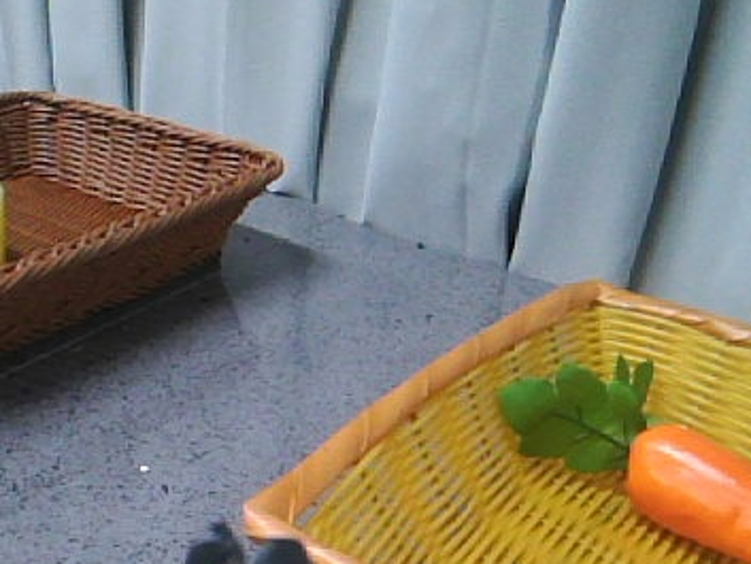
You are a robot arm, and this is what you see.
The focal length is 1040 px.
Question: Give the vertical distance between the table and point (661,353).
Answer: 4.8 cm

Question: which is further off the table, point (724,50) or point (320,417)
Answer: point (724,50)

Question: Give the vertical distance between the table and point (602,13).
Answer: 17.2 cm

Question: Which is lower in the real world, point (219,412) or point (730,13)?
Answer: point (219,412)

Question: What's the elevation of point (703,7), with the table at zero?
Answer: 18.1 cm

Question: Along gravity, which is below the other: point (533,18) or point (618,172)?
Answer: point (618,172)

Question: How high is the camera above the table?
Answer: 26.4 cm

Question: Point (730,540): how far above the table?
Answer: 2.7 cm

